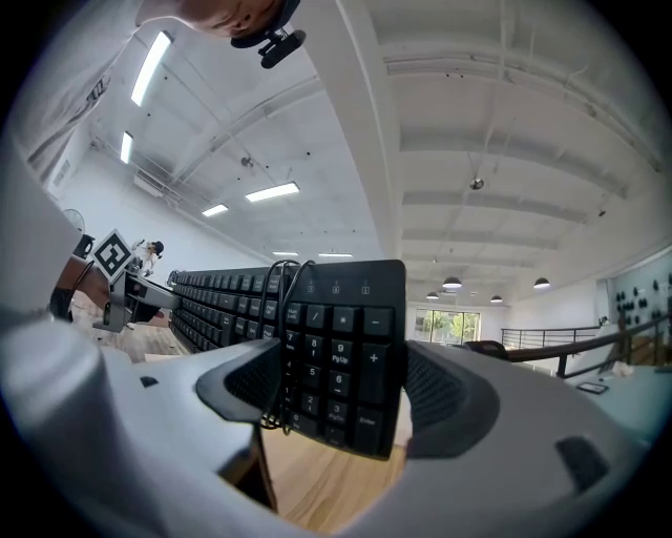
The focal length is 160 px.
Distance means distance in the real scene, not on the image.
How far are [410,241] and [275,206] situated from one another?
419.5cm

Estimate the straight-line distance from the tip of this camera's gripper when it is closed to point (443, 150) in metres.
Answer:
2.733

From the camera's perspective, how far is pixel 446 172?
7.628 feet

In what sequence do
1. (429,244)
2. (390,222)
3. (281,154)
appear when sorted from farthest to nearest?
(429,244)
(281,154)
(390,222)

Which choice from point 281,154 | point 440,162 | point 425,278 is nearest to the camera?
point 440,162

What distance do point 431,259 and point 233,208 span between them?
23.100ft

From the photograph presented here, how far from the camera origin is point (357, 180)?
2.978 metres

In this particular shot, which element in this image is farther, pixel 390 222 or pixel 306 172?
pixel 306 172

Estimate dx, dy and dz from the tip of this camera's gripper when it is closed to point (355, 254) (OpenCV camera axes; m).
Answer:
(0.505, -0.427, 5.976)

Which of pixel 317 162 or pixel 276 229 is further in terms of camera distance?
pixel 276 229

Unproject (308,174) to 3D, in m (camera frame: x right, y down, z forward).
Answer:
(-0.714, -1.856, 2.976)

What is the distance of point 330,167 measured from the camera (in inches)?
107.60

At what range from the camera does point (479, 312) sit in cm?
598.3

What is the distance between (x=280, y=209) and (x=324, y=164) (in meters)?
2.286

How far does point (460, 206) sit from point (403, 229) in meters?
1.781

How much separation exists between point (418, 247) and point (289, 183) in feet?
14.490

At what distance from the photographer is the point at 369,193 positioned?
1.277 m

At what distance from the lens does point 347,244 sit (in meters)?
5.816

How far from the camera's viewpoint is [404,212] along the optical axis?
3.700 metres

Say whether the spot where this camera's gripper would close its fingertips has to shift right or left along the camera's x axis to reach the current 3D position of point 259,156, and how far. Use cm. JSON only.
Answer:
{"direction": "left", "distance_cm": 158.9}

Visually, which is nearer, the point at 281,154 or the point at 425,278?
the point at 281,154

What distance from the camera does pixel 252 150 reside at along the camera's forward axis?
2350mm

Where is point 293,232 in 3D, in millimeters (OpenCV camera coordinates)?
(-1857, -1198, 5744)

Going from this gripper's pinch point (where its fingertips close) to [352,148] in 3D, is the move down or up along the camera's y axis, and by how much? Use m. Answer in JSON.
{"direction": "up", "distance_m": 0.803}

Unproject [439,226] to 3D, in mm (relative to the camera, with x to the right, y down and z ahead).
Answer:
(2679, -1052, 3912)

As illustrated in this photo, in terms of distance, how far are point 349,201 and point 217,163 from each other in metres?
3.185

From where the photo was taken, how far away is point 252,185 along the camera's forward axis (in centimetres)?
337.3
